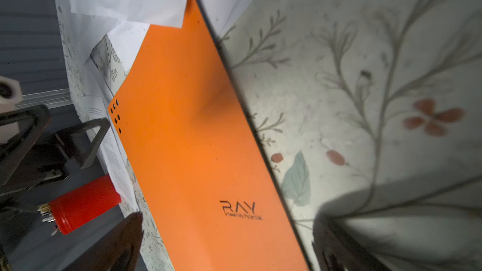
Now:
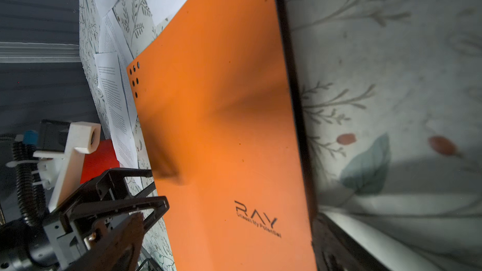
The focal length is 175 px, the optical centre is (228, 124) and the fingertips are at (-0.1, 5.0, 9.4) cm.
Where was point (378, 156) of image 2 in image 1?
[300, 170]
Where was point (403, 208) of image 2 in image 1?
[327, 211]
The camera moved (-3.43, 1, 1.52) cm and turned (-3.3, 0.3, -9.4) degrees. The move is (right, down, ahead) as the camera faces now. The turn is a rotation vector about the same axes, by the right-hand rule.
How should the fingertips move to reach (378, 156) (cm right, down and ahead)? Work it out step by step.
Same point in image 1: (300, 170)
Lens distortion: small
With the camera's turn undone = (300, 170) rotated by (3.3, -0.3, 9.4) degrees = (290, 170)
Shift in x = 290 - 378 = -88 px
Pixels from centre = 290 - 228 = 62 px
Depth = (focal length × move right - pixels from centre × move ahead) / shift = (175 × (-3.43) - 62 × 1.52) / (-88) = (-600.25 - 94.24) / (-88) = -694.49 / (-88) = 7.9 cm
Right of the camera = (x - centre x) × depth / focal length = (378 - 228) × 7.9 / 175 = 6.8 cm
Down from the camera = (y - centre y) × depth / focal length = (156 - 124) × 7.9 / 175 = 1.4 cm
From the fingertips = (right, down, depth) - fingertips = (6.8, 1.4, 7.9) - (-0.1, 5.0, 9.4) = (6.9, -3.6, -1.5) cm
Would closing now pinch that exact spot? no
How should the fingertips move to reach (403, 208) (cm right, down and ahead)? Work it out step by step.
Same point in image 1: (327, 211)
Lens distortion: small
With the camera's turn undone = (327, 211) rotated by (3.3, -0.3, 9.4) degrees = (309, 213)
Shift in x = 309 - 403 = -94 px
Pixels from centre = 309 - 228 = 81 px
Depth = (focal length × move right - pixels from centre × move ahead) / shift = (175 × (-3.43) - 81 × 1.52) / (-94) = (-600.25 - 123.12) / (-94) = -723.37 / (-94) = 7.7 cm
Right of the camera ≈ 7.8 cm
Down from the camera ≈ 3.5 cm
From the fingertips = (right, down, depth) - fingertips = (7.8, 3.5, 7.7) - (-0.1, 5.0, 9.4) = (7.9, -1.5, -1.7) cm
Would closing now pinch that exact spot? no
